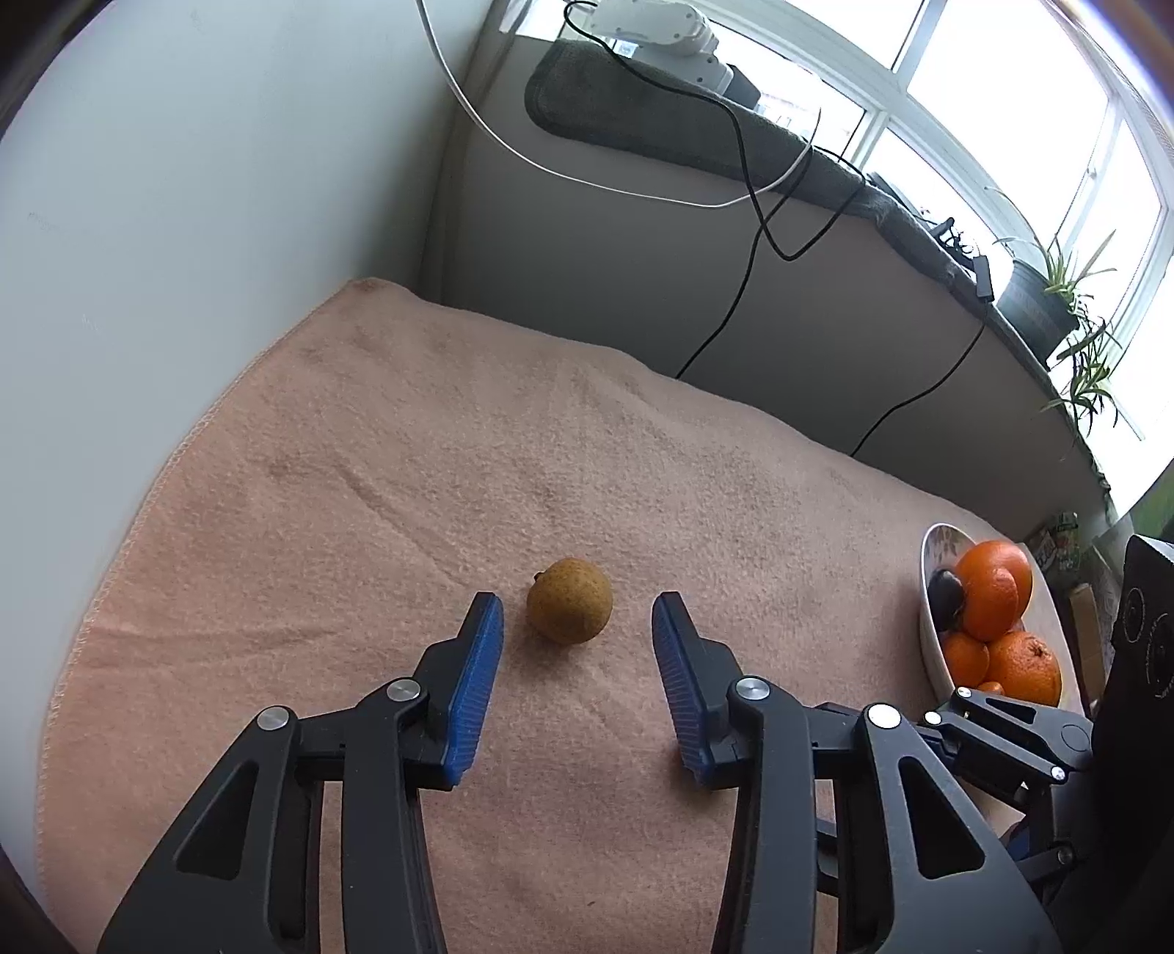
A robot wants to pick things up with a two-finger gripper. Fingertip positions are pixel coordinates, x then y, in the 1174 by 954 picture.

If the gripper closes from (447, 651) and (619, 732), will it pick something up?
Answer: No

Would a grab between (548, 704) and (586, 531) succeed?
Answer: Yes

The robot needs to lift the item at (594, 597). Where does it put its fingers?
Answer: [[503, 562], [624, 651]]

